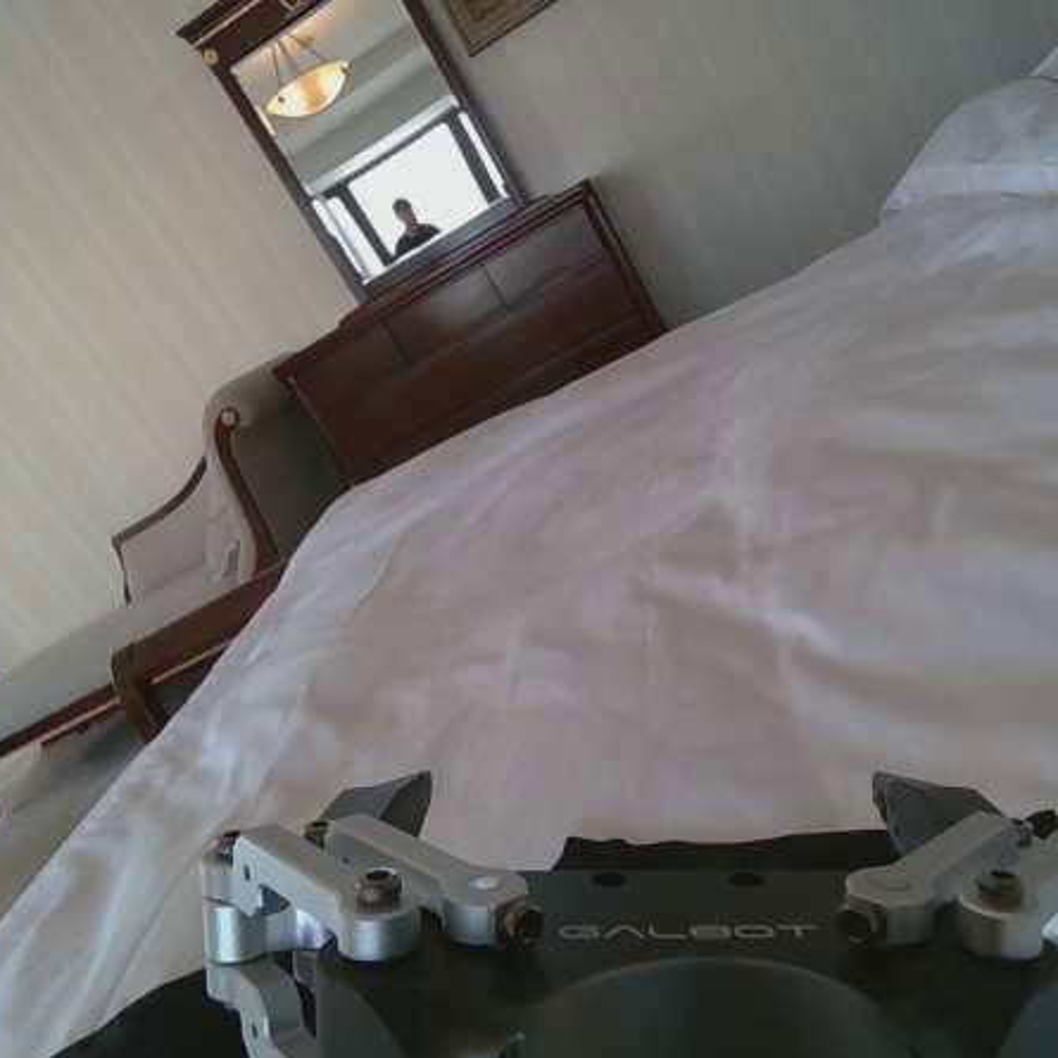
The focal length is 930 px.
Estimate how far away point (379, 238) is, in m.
3.216
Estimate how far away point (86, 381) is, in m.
3.497
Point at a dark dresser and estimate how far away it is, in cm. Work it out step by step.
Location: (538, 298)
Edges: (311, 411), (623, 255)
Span in pixels = √((623 - 311)² + (411 - 255)²) = 349 px
Actual span ≈ 112.0 cm
Depth = focal length · actual span / span in pixels = 930 · 112.0 / 349 = 298.5 cm
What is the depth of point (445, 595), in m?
0.827
